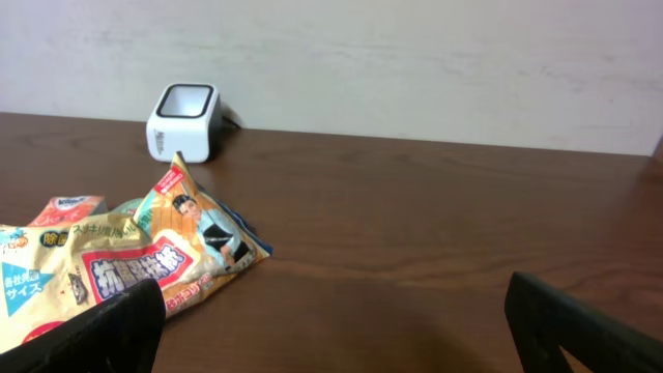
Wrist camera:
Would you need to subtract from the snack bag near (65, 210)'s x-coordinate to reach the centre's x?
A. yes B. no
B
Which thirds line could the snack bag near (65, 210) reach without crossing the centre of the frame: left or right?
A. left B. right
A
